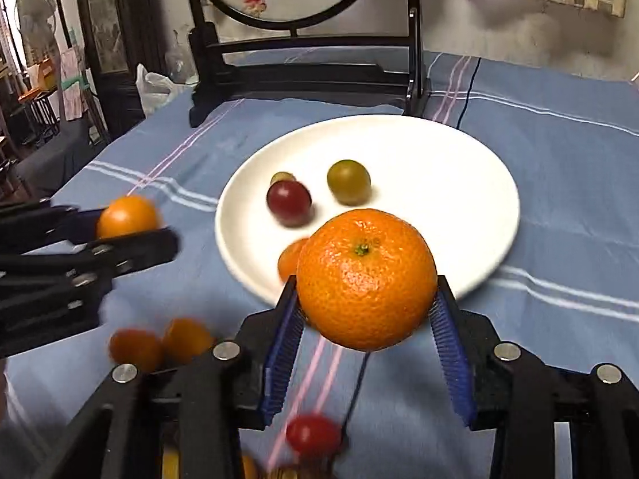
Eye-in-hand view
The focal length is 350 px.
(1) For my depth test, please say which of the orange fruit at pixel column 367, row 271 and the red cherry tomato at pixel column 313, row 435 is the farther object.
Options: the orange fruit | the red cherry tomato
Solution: the red cherry tomato
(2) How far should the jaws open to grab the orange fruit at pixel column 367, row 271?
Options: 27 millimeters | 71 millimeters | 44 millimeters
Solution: 44 millimeters
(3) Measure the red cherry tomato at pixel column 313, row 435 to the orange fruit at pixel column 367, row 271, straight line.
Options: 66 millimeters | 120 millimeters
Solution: 120 millimeters
